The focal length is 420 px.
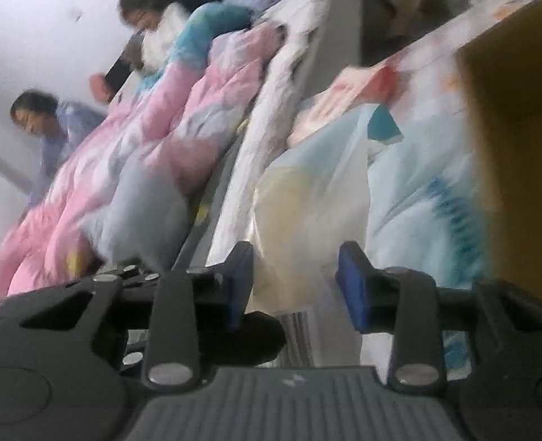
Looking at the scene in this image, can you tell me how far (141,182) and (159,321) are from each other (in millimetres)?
799

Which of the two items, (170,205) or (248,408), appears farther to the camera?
(170,205)

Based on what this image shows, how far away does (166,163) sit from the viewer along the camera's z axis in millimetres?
878

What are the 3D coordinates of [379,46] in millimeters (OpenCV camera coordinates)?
(434, -689, 1533)

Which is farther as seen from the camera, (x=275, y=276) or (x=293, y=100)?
(x=293, y=100)

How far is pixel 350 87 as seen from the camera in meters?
0.647

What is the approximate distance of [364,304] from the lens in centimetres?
9.4

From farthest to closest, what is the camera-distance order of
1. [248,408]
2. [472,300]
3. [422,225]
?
[422,225] → [472,300] → [248,408]

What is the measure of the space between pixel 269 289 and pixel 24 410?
91mm

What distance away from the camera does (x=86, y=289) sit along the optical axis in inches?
3.28

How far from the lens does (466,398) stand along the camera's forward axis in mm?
53

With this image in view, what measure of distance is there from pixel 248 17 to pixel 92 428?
6.244ft

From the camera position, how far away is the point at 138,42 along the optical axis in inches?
93.71

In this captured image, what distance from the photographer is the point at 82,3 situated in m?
2.337

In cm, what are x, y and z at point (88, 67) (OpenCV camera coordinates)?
(-140.4, -110.5, 280.9)

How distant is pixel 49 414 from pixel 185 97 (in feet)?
4.728

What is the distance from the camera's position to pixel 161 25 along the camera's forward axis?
2.154 metres

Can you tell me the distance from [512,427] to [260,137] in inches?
30.05

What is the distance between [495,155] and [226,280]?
0.275 m

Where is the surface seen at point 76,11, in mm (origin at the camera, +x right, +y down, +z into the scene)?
(-1376, -1377, 2402)

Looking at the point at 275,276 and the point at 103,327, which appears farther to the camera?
the point at 275,276

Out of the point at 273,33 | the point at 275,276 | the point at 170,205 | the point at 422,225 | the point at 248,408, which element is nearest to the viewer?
the point at 248,408

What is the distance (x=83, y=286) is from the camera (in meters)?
0.085
